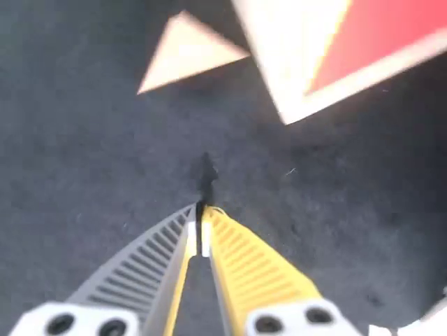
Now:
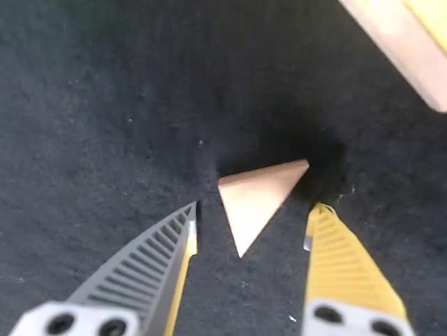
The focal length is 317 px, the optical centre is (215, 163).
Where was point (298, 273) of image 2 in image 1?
[160, 215]
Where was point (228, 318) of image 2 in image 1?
[92, 244]
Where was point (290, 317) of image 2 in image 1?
hidden
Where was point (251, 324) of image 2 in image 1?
[111, 252]
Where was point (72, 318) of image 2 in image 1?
on the gripper
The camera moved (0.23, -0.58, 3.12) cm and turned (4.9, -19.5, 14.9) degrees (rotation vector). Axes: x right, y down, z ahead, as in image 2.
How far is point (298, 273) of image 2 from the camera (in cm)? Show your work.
In image 1: (160, 215)
Lens distortion: small
Corrected for the turn = (160, 215) rotated by (-4.9, 19.5, -14.9) degrees = (287, 242)
Shift in y = 242 − 273 = -31 px
Pixels from centre = 242 − 163 = 79 px
Depth = (focal length × move down − pixels from centre × move ahead) ÷ shift = (317 × (-0.58) − 79 × 3.12) ÷ (-31) = (-183.86 − 246.48) ÷ (-31) = -430.34 ÷ (-31) = 13.9 cm
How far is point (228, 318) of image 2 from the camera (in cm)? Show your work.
In image 1: (92, 244)
Lens distortion: small
Corrected for the turn = (92, 244) rotated by (-4.9, 19.5, -14.9) degrees = (230, 283)
Shift in y = 283 − 318 = -35 px
Pixels from centre = 283 − 163 = 120 px
Depth = (focal length × move down − pixels from centre × move ahead) ÷ shift = (317 × (-0.58) − 120 × 3.12) ÷ (-35) = (-183.86 − 374.4) ÷ (-35) = -558.26 ÷ (-35) = 16.0 cm
